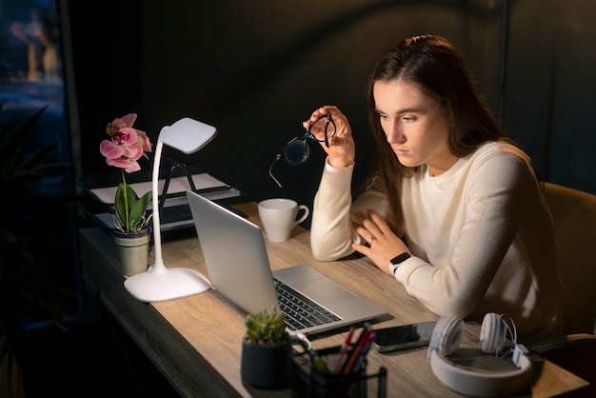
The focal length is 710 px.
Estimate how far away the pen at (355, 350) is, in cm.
116.3
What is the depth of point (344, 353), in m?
1.183
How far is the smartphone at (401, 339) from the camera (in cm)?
143.9
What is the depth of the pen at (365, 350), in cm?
115.4
